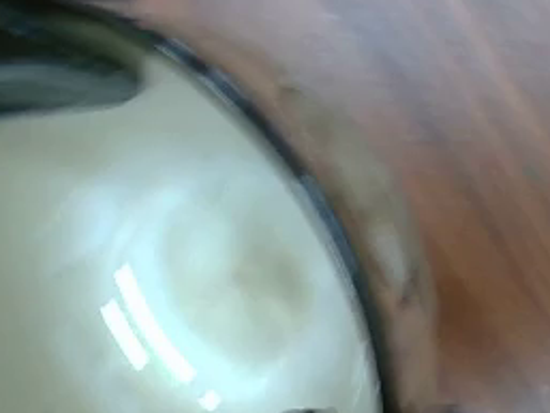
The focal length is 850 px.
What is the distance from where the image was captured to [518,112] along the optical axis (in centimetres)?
25.6

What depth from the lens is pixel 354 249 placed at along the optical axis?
12.8cm

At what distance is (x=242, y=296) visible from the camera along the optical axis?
202 millimetres

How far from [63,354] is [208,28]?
0.462 ft

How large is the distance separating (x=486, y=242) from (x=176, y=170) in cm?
11.0

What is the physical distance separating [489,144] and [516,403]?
82 millimetres

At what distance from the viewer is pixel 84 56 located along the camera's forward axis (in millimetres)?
154

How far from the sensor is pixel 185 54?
0.451 feet

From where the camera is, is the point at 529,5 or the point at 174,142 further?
the point at 529,5

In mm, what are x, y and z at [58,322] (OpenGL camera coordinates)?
(-52, -28, -208)

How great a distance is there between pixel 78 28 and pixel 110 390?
9.3cm

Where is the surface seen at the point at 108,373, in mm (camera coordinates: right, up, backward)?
(-41, -41, -209)

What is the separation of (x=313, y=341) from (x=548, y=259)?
3.76 inches

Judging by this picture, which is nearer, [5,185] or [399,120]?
[5,185]

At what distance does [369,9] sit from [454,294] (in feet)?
0.313

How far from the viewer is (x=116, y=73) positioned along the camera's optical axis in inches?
6.44

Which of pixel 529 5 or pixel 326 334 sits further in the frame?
pixel 529 5

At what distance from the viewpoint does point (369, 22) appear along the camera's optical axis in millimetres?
280

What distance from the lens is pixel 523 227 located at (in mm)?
254

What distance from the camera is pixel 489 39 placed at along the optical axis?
0.261 meters

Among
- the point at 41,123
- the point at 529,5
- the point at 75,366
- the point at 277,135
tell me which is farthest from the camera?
the point at 529,5

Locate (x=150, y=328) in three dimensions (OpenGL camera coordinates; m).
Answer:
(-0.030, -0.030, -0.209)

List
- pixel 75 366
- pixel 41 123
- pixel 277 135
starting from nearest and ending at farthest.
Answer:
pixel 277 135, pixel 41 123, pixel 75 366
